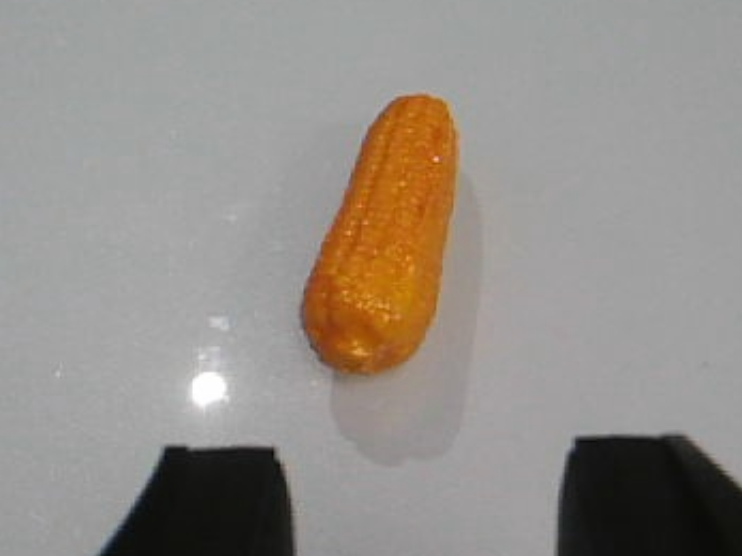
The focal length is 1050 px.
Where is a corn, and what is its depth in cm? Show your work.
Location: (373, 289)
Edges: (336, 214), (442, 255)
Size in the image = sqrt((442 - 336)^2 + (255 - 214)^2) = 114 px
True size: about 4.2 cm
Depth = focal length * true size / size in the image = 1050 * 4.2 / 114 = 38.7 cm
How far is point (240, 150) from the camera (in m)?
0.465
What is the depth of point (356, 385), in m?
0.387
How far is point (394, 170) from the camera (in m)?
0.402
